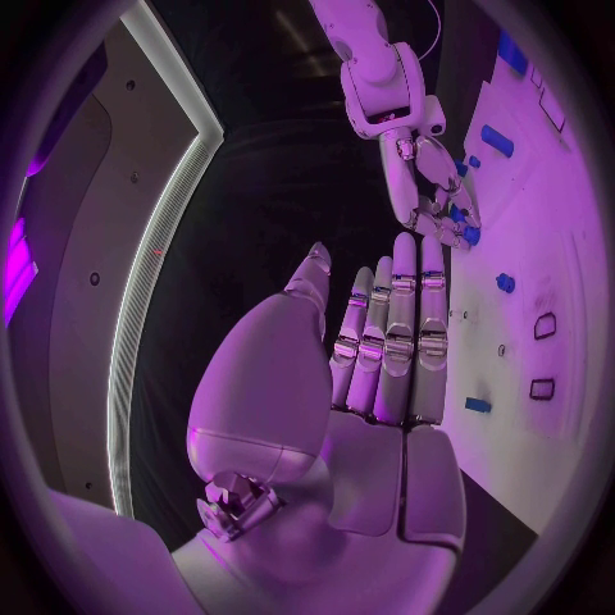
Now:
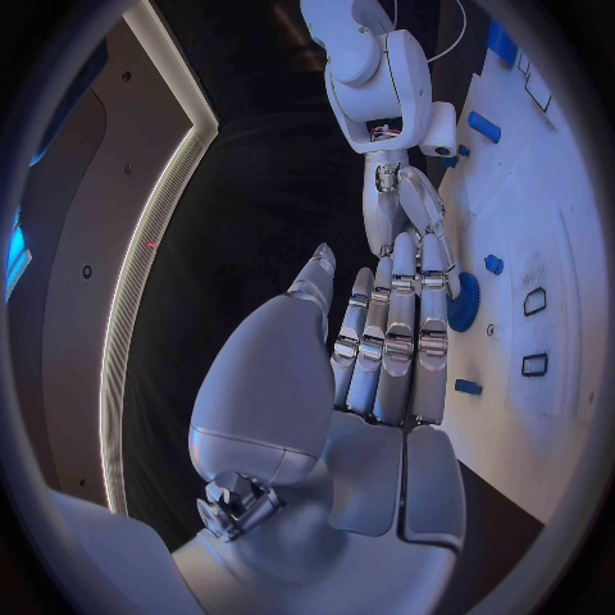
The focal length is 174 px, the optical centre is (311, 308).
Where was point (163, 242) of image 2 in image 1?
[171, 249]
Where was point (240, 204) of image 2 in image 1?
[246, 211]
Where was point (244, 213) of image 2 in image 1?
[250, 220]
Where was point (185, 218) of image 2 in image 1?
[191, 225]
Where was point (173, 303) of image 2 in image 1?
[180, 309]
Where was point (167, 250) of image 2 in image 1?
[174, 257]
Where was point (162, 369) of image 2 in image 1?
[168, 375]
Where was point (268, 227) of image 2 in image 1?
[275, 235]
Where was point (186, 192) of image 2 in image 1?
[192, 199]
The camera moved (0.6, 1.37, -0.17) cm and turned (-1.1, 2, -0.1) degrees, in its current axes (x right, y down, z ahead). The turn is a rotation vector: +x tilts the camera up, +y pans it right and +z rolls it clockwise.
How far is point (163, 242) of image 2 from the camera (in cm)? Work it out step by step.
In image 1: (171, 249)
Lens distortion: too large to triangulate
Estimated depth ≈ 91.8 cm
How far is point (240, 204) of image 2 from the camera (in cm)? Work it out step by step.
In image 1: (246, 211)
Lens distortion: too large to triangulate
Estimated depth ≈ 79.5 cm
